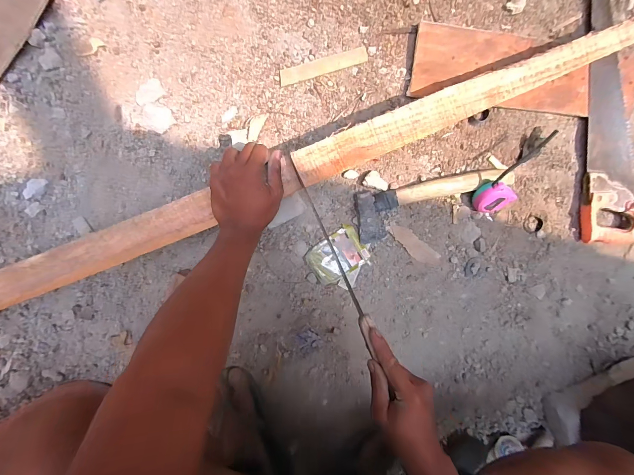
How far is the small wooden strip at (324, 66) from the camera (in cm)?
53.4
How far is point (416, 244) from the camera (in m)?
0.598
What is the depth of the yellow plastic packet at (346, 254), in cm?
58.9
